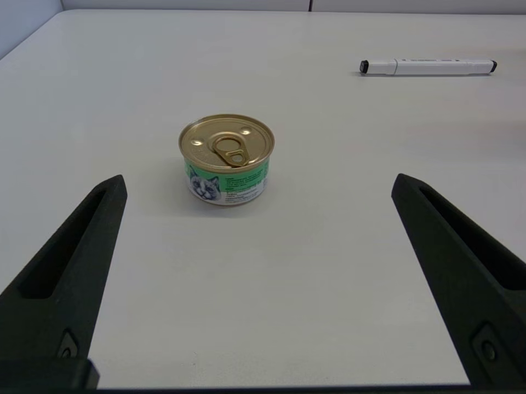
For a two-finger grasp, how wide is the small tin @ (226, 141)? Tell me briefly. -> Roughly 54 millimetres.
What is the distance between the camera and the small tin @ (226, 141)? Tell me briefly. -> The camera is 246 millimetres from the small tin @ (226, 141).
